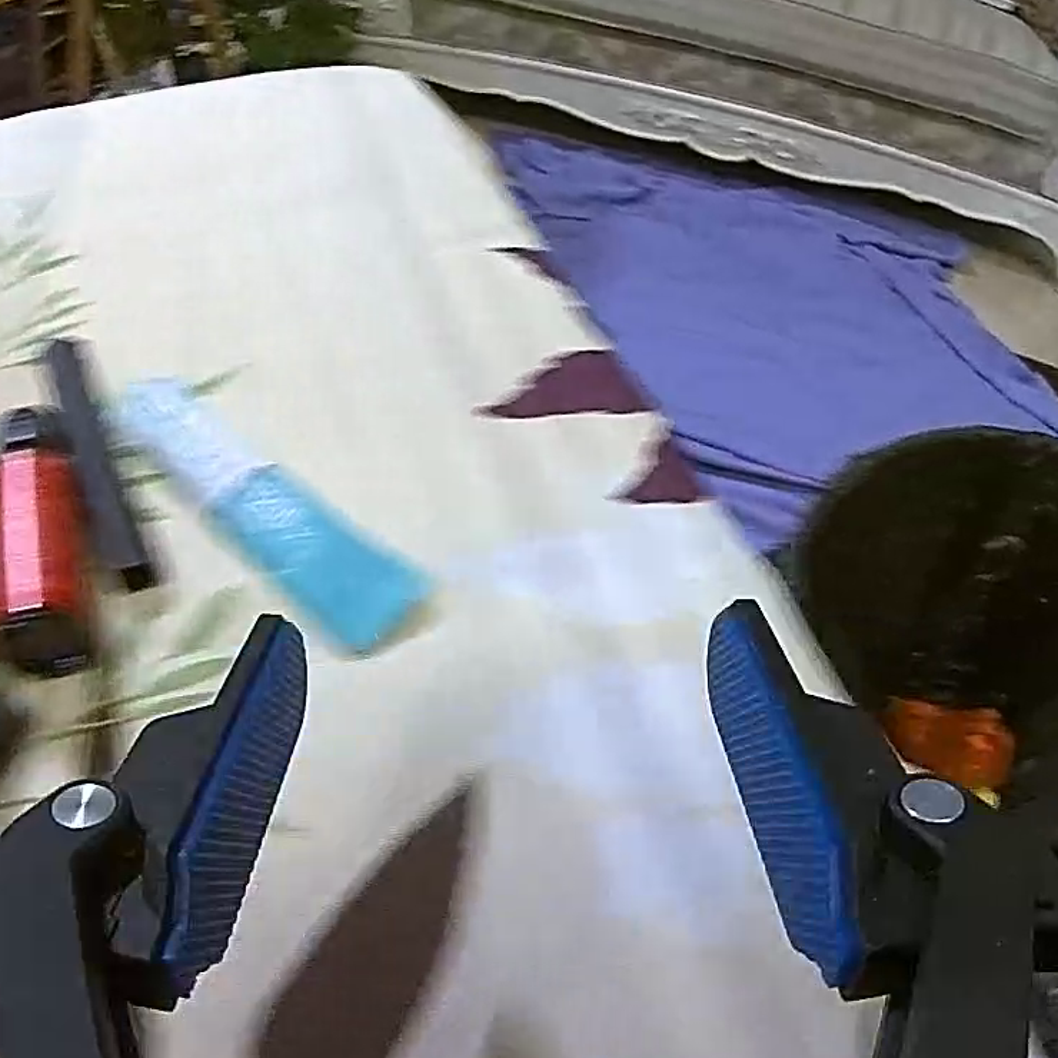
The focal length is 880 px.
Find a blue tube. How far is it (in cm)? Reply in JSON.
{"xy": [288, 521], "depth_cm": 19.6}
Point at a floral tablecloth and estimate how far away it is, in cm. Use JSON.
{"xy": [349, 253], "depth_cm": 29.1}
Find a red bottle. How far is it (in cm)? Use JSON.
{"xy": [32, 539], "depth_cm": 17.0}
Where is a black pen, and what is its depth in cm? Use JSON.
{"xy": [102, 478], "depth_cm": 20.1}
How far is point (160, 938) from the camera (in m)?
0.062
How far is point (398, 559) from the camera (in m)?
0.193
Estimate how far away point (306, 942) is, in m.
0.136
